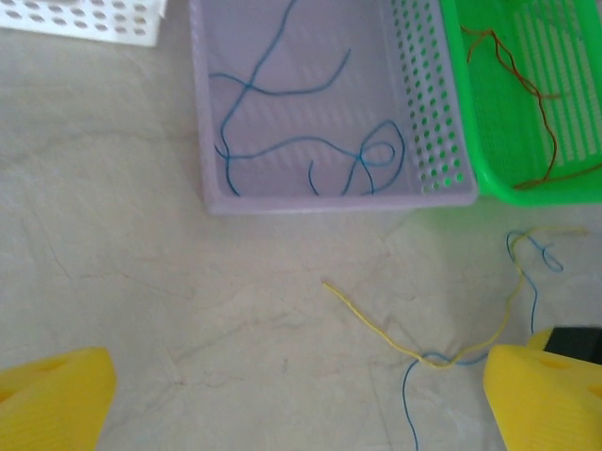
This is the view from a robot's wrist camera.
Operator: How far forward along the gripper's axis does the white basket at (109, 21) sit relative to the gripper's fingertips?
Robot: 26.7 cm
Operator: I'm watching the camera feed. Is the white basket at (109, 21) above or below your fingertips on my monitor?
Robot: above
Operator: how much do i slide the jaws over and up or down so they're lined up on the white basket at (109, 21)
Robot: left: 14.9 cm, up: 9.2 cm
